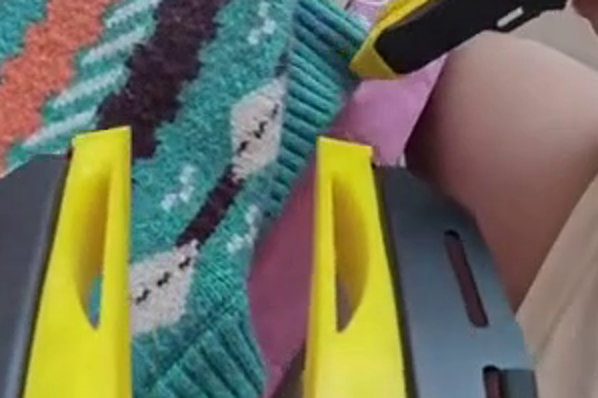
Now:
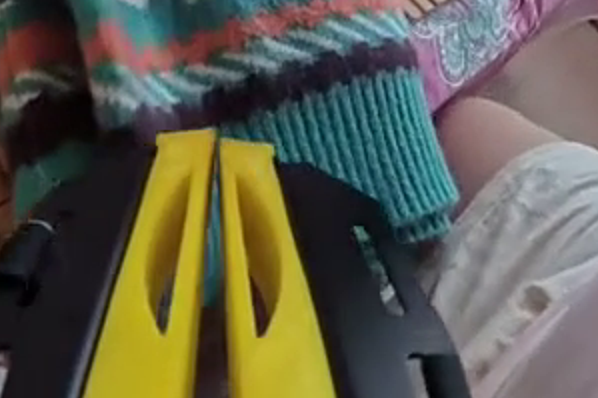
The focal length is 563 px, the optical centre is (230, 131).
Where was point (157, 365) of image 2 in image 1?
moved
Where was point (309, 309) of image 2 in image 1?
moved
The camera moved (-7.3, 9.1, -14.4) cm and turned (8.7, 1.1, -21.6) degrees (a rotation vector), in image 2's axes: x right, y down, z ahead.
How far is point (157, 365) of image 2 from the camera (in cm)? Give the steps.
Same point in image 1: it moved, so can't triangulate
Estimated depth ≈ 7.3 cm
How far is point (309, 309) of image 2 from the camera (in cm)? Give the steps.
Same point in image 1: it moved, so can't triangulate
Estimated depth ≈ 8.1 cm
